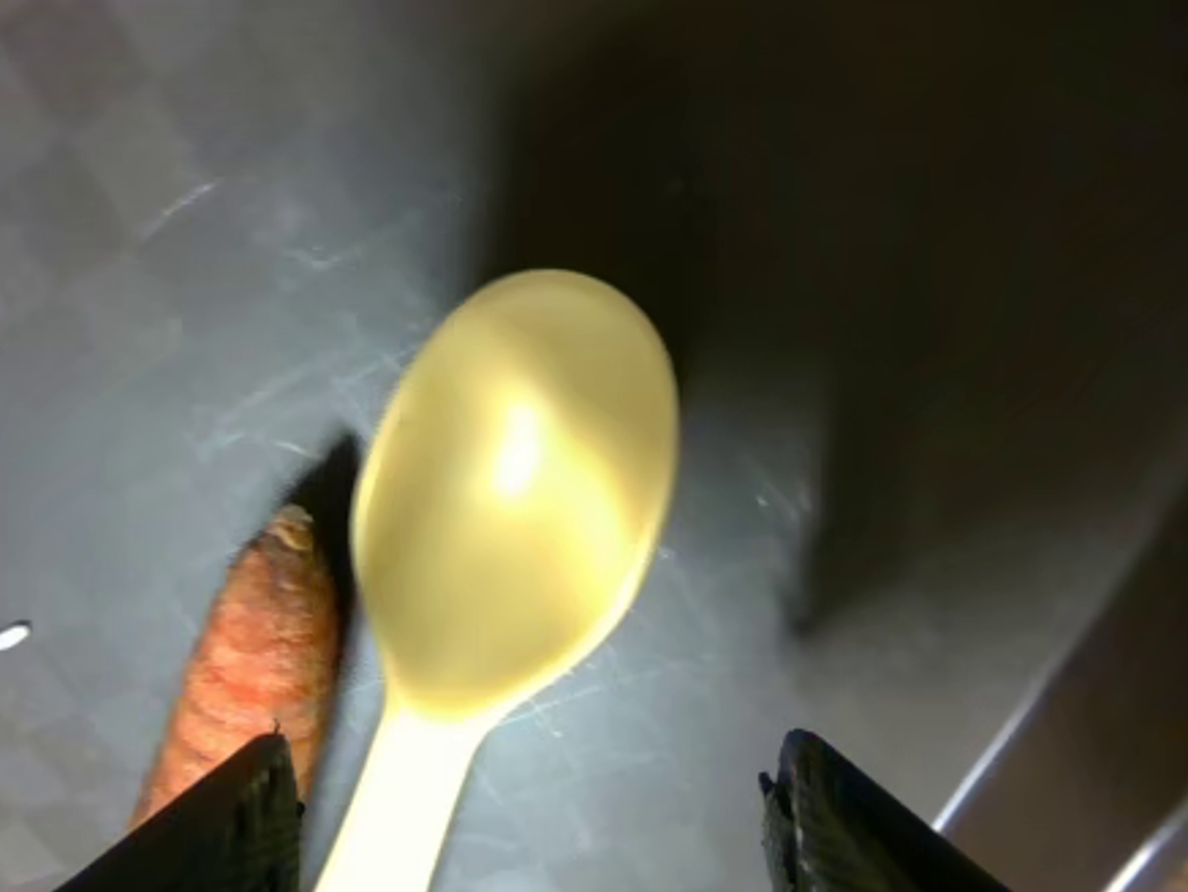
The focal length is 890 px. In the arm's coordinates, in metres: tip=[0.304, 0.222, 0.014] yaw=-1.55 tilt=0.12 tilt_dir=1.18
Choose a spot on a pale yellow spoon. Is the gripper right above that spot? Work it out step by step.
Pale yellow spoon: at (520, 463)
Spot straight below the gripper: (540, 689)
Offset right in the image ≈ 0.000 m
Offset up in the image ≈ 0.038 m
Image right, in the arm's axes = (cos(yaw), sin(yaw)) = (cos(-1.55), sin(-1.55)) = (0.021, -1.000)
Image up, in the arm's axes = (-sin(yaw), cos(yaw)) = (1.000, 0.021)
Move = offset right × image right + offset up × image up = 0.000 × (0.021, -1.000) + 0.038 × (1.000, 0.021) = (0.038, 0.001) m
New position = tip + move = (0.304, 0.222) + (0.038, 0.001) = (0.342, 0.223) m
Length of the move = √(0.038² + 0.001²) = 0.038 m
Lined up (within 0.02 m)? 0.038 ≥ 0.02, so no
